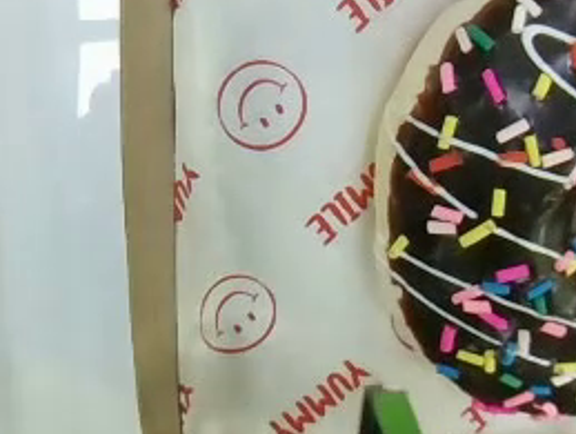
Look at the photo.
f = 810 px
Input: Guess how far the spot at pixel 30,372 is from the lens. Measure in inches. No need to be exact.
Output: 7in
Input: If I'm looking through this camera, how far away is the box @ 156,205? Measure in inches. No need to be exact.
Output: 6in
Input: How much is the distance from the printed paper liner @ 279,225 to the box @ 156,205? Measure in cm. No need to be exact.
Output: 3cm
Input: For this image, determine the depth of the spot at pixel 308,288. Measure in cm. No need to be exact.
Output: 18cm
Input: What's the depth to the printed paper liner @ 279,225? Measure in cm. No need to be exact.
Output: 17cm
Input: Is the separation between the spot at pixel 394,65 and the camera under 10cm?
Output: no
